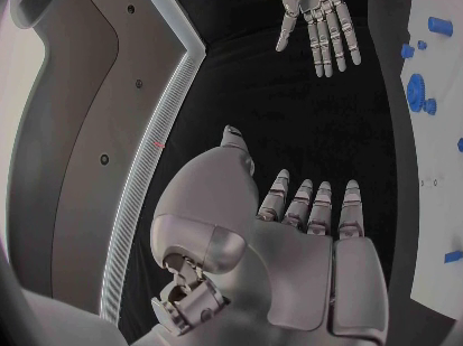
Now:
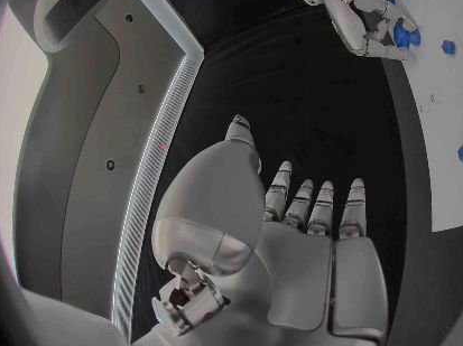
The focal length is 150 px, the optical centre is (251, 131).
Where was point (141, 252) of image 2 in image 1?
[131, 248]
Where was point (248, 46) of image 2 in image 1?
[251, 51]
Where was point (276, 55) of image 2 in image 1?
[280, 65]
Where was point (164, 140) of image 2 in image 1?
[159, 138]
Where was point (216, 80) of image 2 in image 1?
[217, 82]
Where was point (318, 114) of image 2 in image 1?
[319, 137]
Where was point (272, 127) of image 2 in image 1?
[271, 143]
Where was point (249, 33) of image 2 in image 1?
[253, 36]
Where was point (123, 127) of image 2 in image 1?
[119, 121]
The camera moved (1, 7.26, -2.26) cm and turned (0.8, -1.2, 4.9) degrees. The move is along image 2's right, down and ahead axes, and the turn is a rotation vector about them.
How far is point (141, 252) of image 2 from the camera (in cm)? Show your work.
Same point in image 1: (131, 248)
Lens distortion: too large to triangulate
Depth ≈ 102.8 cm
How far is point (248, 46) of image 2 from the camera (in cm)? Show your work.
Same point in image 1: (251, 51)
Lens distortion: too large to triangulate
Depth ≈ 131.6 cm
